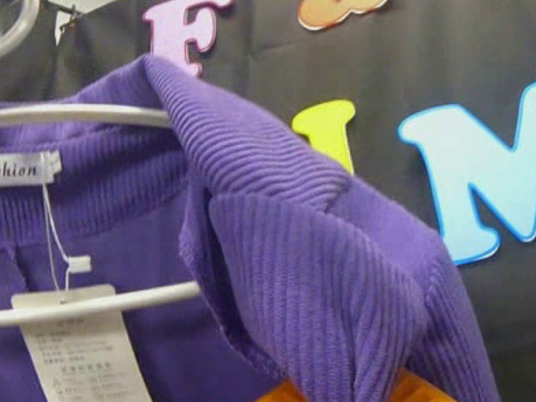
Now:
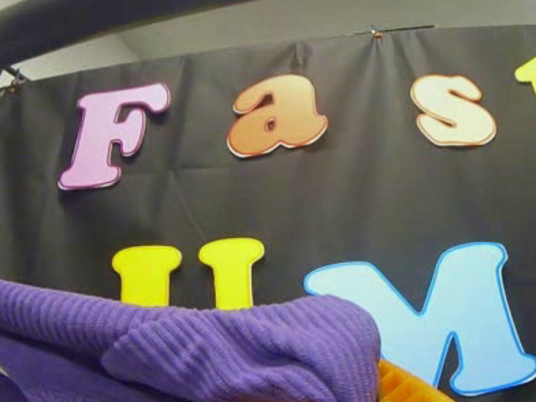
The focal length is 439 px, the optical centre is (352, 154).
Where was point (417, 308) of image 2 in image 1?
[509, 144]
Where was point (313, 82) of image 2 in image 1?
out of view
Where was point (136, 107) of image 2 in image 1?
[202, 7]
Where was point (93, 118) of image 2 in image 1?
[162, 26]
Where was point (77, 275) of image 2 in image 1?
hidden
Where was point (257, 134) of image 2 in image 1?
[326, 7]
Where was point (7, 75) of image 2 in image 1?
[63, 14]
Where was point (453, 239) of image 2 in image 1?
[532, 76]
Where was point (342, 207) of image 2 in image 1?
[421, 59]
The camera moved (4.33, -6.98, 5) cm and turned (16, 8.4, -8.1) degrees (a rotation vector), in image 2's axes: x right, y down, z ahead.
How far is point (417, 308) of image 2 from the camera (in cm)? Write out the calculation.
Same point in image 1: (509, 144)
Lens distortion: too large to triangulate
Depth by eye: about 67.0 cm
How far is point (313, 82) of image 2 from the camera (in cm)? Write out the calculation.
Same point in image 1: out of view, so can't triangulate
Depth by eye: about 104.6 cm
